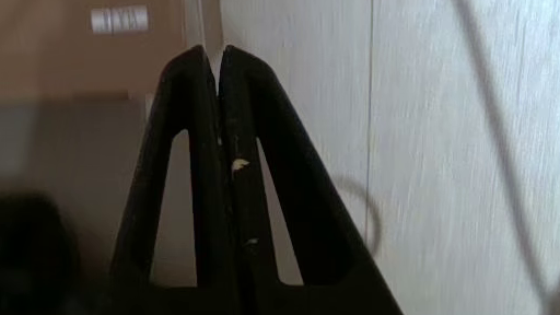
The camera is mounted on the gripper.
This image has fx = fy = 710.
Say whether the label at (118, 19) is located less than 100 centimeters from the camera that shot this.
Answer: Yes.
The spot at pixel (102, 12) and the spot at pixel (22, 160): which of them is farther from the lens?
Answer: The spot at pixel (22, 160).
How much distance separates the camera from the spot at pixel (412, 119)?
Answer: About 64.3 centimeters.
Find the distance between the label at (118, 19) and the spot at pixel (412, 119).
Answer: About 28.9 centimeters.
